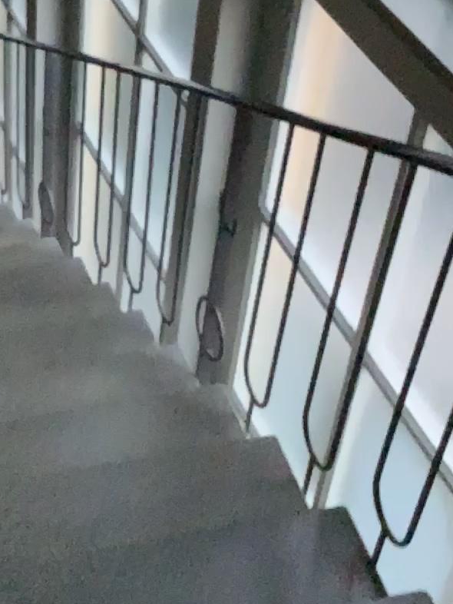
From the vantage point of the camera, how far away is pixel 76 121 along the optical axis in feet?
15.2

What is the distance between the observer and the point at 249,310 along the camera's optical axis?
307 cm

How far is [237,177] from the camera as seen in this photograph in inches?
141

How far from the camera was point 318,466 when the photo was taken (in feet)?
9.00

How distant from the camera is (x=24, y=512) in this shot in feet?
8.50

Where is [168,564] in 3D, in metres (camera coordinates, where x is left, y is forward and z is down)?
(0.11, 2.39, 0.49)

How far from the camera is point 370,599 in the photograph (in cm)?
228

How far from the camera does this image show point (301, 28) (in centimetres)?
354

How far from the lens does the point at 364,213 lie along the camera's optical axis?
9.90 feet

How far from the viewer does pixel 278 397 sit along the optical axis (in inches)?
115

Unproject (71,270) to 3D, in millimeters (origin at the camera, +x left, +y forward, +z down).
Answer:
(562, 4431, -112)

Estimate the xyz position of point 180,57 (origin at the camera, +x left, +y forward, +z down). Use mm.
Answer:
(135, 3623, -726)
